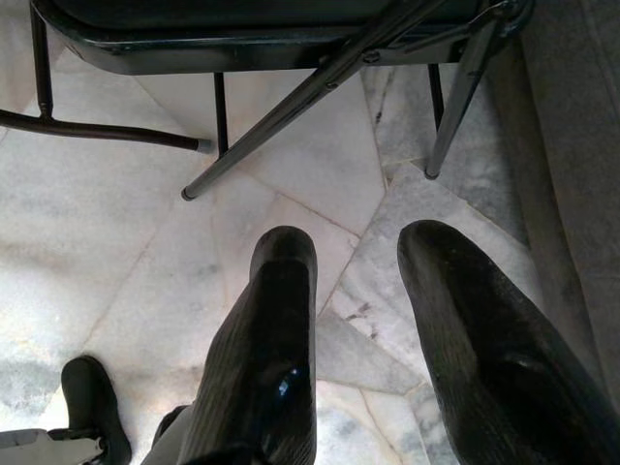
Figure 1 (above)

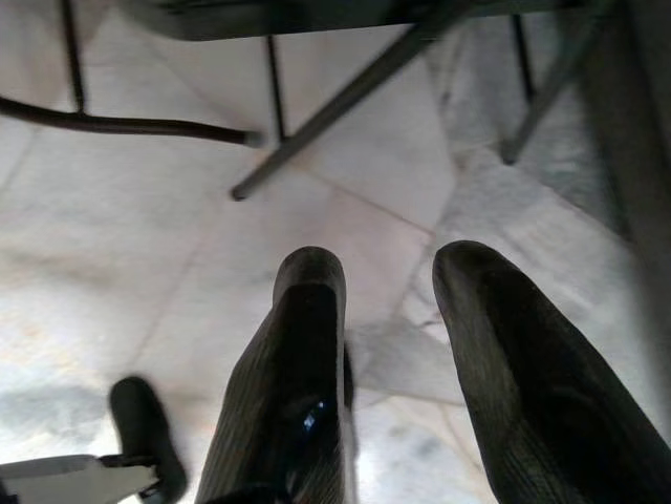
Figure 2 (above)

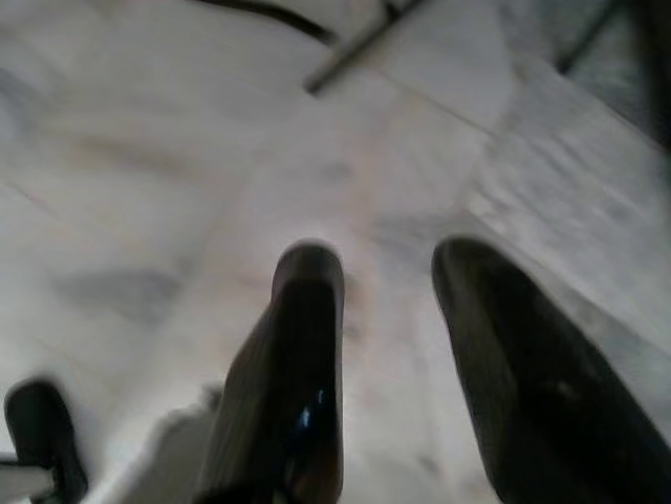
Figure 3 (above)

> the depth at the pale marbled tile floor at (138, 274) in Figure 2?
Approximately 66 centimetres
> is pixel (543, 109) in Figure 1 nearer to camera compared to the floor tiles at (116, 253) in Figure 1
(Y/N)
Y
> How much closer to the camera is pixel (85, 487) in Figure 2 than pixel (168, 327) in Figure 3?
18 centimetres
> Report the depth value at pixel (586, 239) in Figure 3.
Approximately 71 centimetres
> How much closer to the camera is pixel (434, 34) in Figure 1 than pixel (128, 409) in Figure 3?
36 centimetres
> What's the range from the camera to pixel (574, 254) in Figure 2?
Approximately 65 centimetres
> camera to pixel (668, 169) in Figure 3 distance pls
Approximately 74 centimetres
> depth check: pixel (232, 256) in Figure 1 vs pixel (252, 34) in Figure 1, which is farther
Pixel (232, 256) in Figure 1
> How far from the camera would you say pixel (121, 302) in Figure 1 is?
Approximately 66 centimetres
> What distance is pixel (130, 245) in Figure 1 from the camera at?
Approximately 67 centimetres
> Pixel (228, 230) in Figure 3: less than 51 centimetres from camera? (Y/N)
N
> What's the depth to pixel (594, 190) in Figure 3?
Approximately 72 centimetres
